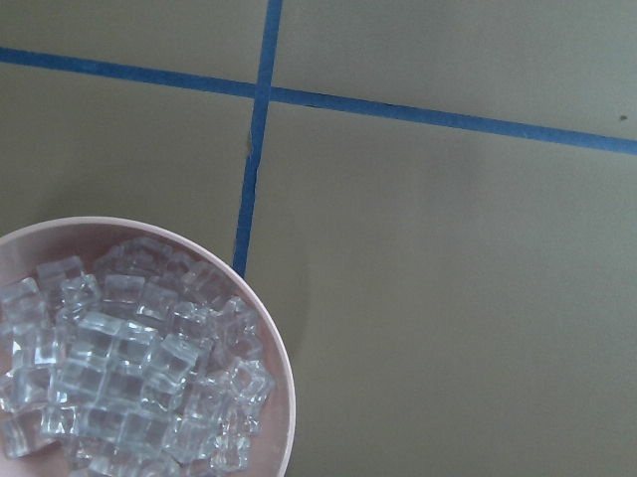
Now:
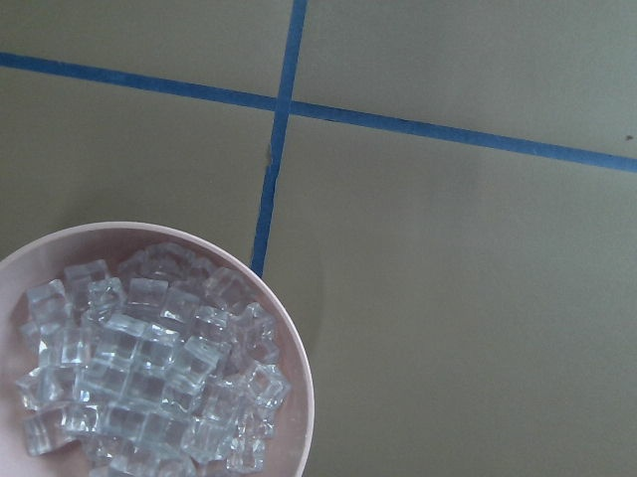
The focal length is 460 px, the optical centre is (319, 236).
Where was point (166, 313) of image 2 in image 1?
[142, 310]
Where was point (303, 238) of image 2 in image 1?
[286, 230]
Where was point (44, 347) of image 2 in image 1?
[17, 348]
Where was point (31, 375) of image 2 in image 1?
[8, 376]
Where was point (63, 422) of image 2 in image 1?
[41, 424]
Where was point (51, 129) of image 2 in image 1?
[22, 122]
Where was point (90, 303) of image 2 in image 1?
[63, 302]
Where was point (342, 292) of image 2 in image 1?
[329, 284]
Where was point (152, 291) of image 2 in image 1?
[129, 288]
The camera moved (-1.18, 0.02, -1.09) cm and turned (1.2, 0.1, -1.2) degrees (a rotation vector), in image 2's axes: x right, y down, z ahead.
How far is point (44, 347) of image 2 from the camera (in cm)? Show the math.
In image 1: (17, 348)
Lens distortion: small
Without the rotation = (17, 348) rotated by (-1.2, -0.1, 1.2) degrees = (12, 352)
Parallax in x = 12 − 44 = -32 px
Pixels from centre = 12 − 319 = -307 px
Depth = (focal length × move right − pixels from centre × move ahead) ÷ parallax = (460 × (-1.18) − (-307) × (-1.09)) ÷ (-32) = (-542.8 − 334.63) ÷ (-32) = -877.43 ÷ (-32) = 27.4 cm
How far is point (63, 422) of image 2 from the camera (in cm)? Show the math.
In image 1: (41, 424)
Lens distortion: small
Without the rotation = (41, 424) rotated by (-1.2, -0.1, 1.2) degrees = (33, 430)
Parallax in x = 33 − 63 = -30 px
Pixels from centre = 33 − 319 = -286 px
Depth = (focal length × move right − pixels from centre × move ahead) ÷ parallax = (460 × (-1.18) − (-286) × (-1.09)) ÷ (-30) = (-542.8 − 311.74) ÷ (-30) = -854.54 ÷ (-30) = 28.5 cm
